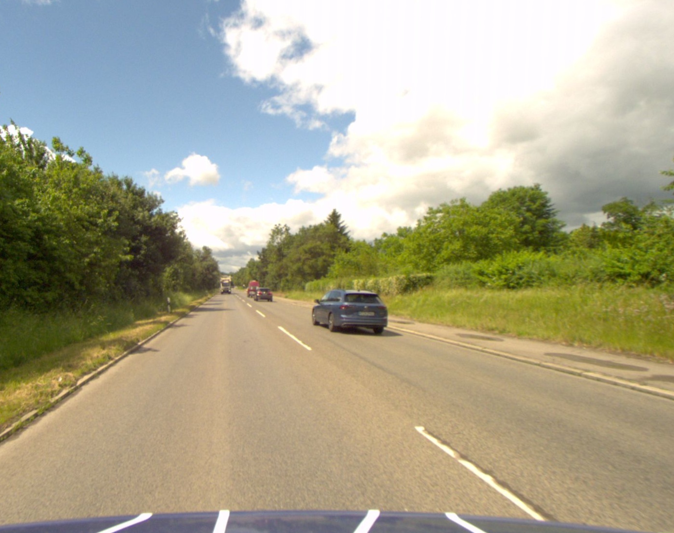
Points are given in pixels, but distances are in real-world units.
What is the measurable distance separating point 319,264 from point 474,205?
97.0 feet

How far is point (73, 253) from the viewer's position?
46.2 ft

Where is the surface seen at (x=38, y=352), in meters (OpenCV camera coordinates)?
(-6.83, 1.96, 8.75)

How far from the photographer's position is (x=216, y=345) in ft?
39.4

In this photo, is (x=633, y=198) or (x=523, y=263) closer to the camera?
(x=523, y=263)

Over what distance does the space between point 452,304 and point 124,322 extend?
53.6 feet

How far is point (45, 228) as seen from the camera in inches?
535

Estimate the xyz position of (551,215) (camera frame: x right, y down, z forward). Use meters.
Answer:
(27.03, -6.53, 68.90)

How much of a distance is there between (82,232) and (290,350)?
11.7 metres

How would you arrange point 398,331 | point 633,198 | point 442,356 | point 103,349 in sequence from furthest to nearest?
point 633,198, point 398,331, point 442,356, point 103,349

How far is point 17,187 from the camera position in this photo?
14.3 meters

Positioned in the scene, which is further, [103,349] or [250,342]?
[250,342]

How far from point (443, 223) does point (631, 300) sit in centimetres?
2371

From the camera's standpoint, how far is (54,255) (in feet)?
44.1

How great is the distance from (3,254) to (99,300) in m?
9.09

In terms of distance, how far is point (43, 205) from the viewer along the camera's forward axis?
13596 millimetres

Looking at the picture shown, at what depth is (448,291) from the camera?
95.6ft

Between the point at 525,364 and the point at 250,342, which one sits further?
the point at 250,342

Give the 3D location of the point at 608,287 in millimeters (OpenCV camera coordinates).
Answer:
(9751, 905, 19917)

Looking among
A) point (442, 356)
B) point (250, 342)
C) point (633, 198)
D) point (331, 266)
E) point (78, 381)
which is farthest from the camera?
point (633, 198)

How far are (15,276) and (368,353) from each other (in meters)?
11.0

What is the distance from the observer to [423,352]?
12.2 m

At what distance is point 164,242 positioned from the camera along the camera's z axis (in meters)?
29.0
